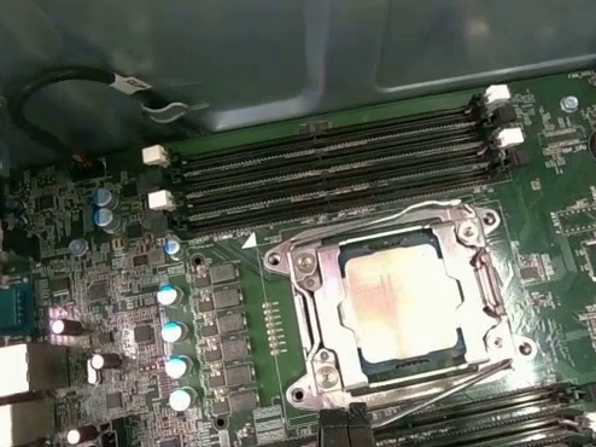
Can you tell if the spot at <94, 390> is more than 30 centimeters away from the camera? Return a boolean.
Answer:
false
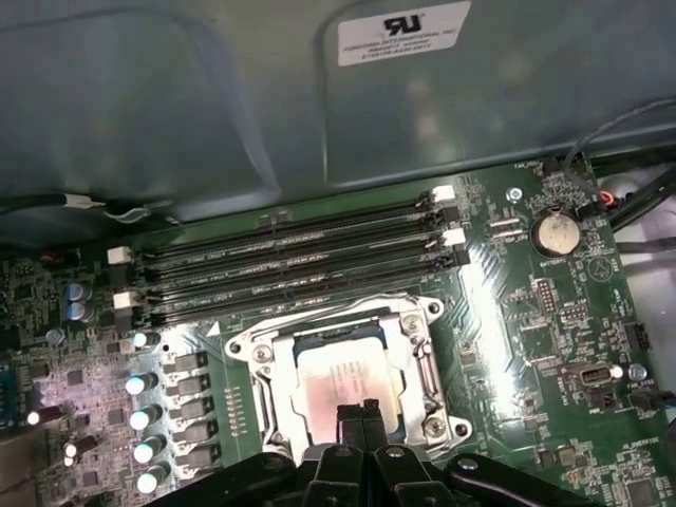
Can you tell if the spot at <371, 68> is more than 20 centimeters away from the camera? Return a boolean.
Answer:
false
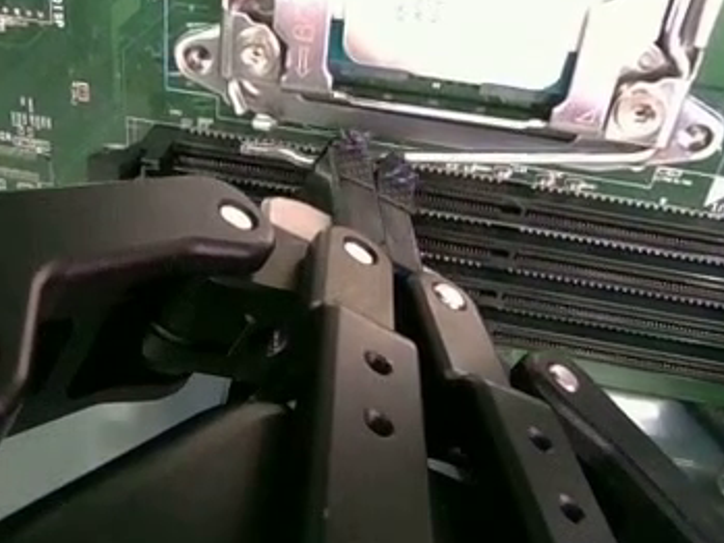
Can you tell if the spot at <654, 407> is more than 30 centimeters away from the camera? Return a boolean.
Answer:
false
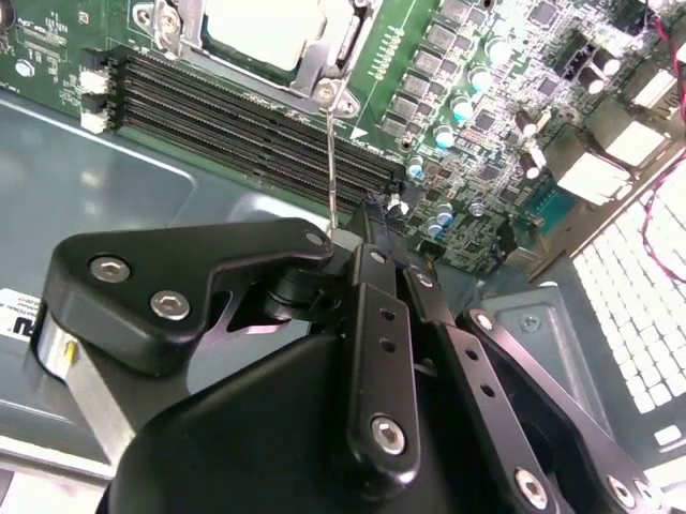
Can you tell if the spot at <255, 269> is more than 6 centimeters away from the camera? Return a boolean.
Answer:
true
